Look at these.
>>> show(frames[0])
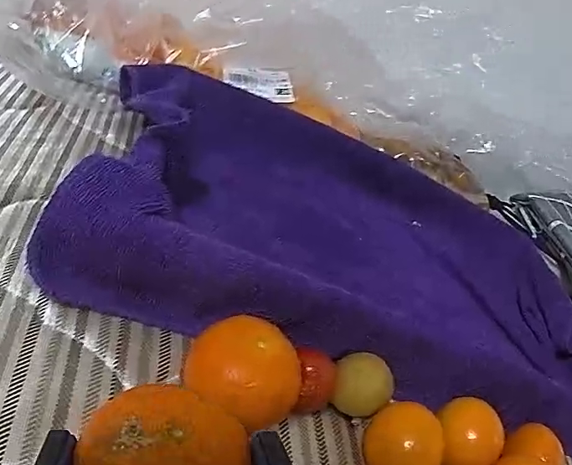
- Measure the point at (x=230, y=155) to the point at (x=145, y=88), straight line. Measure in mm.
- 68 mm
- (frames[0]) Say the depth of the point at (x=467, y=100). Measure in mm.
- 467 mm
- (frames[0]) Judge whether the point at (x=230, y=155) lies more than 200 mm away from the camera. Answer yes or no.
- Yes
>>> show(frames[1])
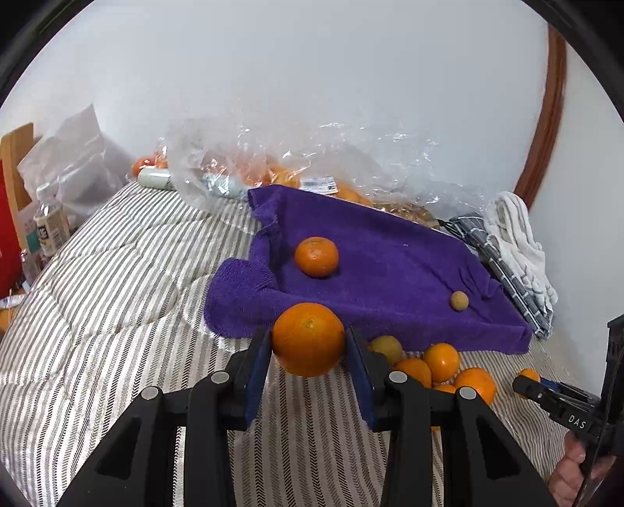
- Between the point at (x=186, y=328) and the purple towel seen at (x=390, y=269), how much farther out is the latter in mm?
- 124 mm
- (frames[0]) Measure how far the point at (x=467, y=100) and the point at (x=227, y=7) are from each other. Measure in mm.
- 235 mm
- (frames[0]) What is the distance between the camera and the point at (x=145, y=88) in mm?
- 303 mm
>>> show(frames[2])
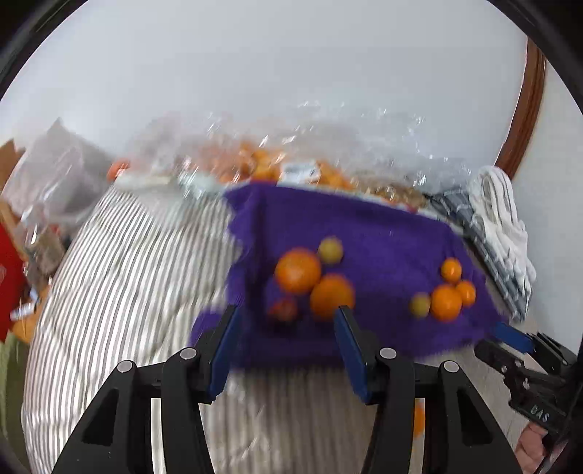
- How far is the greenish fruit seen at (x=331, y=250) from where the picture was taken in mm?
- 229 mm
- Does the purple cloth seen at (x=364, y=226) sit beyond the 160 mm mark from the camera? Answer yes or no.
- Yes
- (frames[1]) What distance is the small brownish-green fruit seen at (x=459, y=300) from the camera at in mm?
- 239 mm
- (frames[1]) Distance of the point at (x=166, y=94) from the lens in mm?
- 312 mm
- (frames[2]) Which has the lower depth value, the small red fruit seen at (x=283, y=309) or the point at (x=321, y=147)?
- The small red fruit seen at (x=283, y=309)
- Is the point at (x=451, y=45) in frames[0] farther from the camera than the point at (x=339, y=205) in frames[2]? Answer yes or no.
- Yes
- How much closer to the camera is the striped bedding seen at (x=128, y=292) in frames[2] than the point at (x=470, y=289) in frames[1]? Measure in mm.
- 122 mm
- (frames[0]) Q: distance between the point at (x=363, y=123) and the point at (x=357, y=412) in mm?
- 307 mm
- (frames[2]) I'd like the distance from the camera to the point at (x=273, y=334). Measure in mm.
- 172 mm
